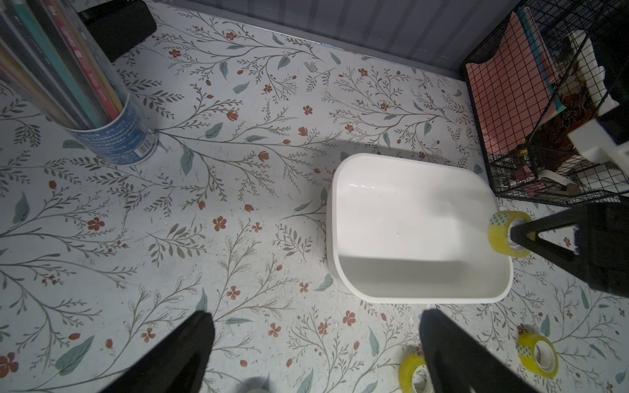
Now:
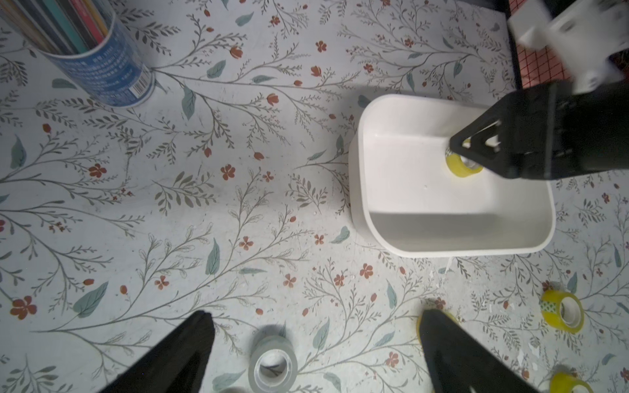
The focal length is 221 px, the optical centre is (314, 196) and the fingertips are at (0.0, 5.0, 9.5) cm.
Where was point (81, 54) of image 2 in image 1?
[96, 128]
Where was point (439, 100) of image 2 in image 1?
[404, 158]
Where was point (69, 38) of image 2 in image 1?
[88, 117]
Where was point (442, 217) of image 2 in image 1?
[413, 263]
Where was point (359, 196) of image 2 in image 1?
[331, 244]
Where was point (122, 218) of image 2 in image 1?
[114, 270]
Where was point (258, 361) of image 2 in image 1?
out of view
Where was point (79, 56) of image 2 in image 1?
[94, 130]
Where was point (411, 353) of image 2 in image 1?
out of view
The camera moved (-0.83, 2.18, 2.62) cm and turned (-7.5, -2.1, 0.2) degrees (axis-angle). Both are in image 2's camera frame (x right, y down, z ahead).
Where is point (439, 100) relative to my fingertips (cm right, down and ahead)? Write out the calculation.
Match in image 1: (404, 158)
Lens distortion: small, but non-square pixels can throw off triangulation
Depth by eye ≈ 25.6 cm
Right of the camera ≈ 14.6 cm
Down from the camera ≈ -10.4 cm
From the fingertips = (right, down, depth) − fingertips = (14.6, -10.4, 25.6) − (0.0, 5.0, 9.5) = (14.6, -15.4, 16.1) cm
Is that point where the fingertips would close? no
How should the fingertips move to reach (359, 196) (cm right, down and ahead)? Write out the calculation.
Match in image 1: (331, 244)
Lens distortion: small, but non-square pixels can throw off triangulation
Depth by eye ≈ 22.2 cm
Right of the camera = (x − centre x) × depth / focal length = (359 − 314) × 22.2 / 221 = 4.5 cm
Down from the camera = (y − centre y) × depth / focal length = (196 − 196) × 22.2 / 221 = 0.0 cm
From the fingertips = (right, down, depth) − fingertips = (4.5, 0.0, 22.2) − (0.0, 5.0, 9.5) = (4.5, -5.0, 12.7) cm
Is that point where the fingertips would close? no
